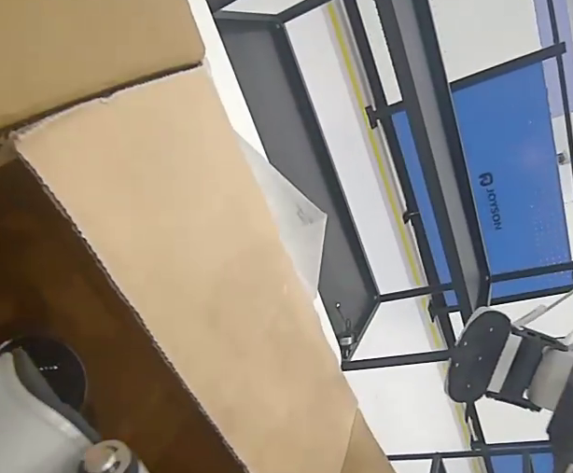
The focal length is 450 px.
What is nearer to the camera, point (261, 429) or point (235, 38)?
point (261, 429)

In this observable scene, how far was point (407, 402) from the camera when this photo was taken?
241.0 cm

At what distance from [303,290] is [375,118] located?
113.05 inches

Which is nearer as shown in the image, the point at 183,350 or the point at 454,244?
the point at 183,350

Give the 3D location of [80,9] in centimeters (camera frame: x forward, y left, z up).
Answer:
(16.3, 6.3, 6.9)

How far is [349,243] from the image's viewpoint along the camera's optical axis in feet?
4.250

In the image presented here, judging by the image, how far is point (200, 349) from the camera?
0.579 ft

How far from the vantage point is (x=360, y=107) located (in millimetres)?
3010

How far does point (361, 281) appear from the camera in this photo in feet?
4.242

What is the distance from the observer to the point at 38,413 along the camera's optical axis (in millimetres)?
87

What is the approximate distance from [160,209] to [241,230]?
5.3cm

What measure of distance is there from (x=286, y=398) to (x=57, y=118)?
15.0 centimetres

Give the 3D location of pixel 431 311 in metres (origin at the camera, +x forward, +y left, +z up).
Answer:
(3.203, -1.072, -0.534)

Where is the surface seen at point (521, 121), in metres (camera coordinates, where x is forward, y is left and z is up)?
(2.505, -1.310, 0.658)

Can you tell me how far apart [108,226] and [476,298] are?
0.945 meters

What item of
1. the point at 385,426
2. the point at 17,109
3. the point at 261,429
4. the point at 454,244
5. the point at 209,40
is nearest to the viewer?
the point at 17,109

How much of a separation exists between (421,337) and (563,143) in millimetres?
1462

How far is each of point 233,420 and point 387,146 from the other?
3.107 metres

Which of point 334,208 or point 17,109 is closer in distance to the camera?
point 17,109

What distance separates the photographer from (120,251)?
15.8 centimetres

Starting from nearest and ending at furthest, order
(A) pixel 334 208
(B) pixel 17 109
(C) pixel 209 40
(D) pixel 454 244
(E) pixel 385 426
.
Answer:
(B) pixel 17 109
(C) pixel 209 40
(D) pixel 454 244
(A) pixel 334 208
(E) pixel 385 426

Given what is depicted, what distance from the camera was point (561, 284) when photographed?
2715 mm

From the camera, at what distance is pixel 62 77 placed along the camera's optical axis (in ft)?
0.499
